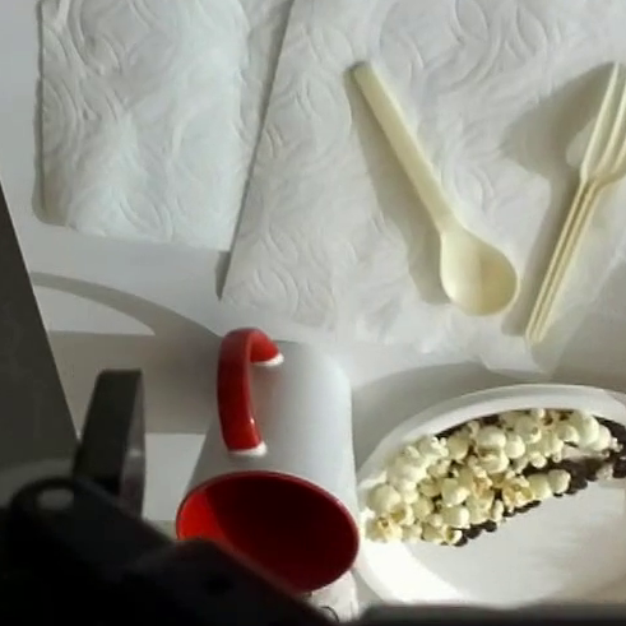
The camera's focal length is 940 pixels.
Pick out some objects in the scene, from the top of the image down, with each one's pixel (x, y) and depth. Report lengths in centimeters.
- plastic spoon: [474, 274], 46.4 cm
- red and white mug: [273, 482], 45.4 cm

